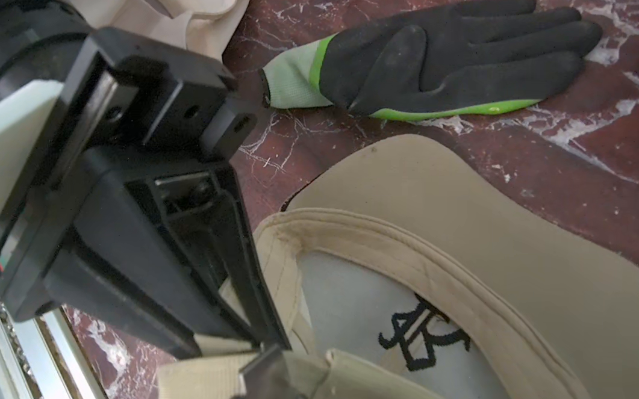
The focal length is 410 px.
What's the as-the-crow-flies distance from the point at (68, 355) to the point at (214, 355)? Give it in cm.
28.8
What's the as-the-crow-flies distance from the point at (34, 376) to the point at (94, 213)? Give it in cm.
31.6
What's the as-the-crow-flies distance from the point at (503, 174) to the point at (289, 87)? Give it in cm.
17.3
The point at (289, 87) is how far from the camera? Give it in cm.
33.9
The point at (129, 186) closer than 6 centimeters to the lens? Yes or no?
No.
